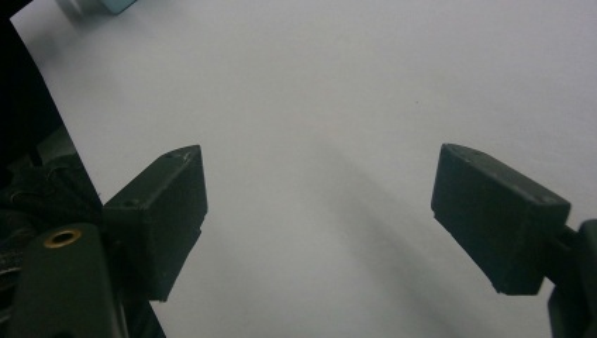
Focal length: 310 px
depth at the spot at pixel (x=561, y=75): 0.161 m
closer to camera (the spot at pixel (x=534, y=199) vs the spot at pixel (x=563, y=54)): The spot at pixel (x=534, y=199)
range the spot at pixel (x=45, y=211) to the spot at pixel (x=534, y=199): 0.315 m
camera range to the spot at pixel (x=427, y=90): 0.182 m
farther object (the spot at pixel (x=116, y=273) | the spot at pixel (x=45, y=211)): The spot at pixel (x=45, y=211)
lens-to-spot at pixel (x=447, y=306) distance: 0.128 m
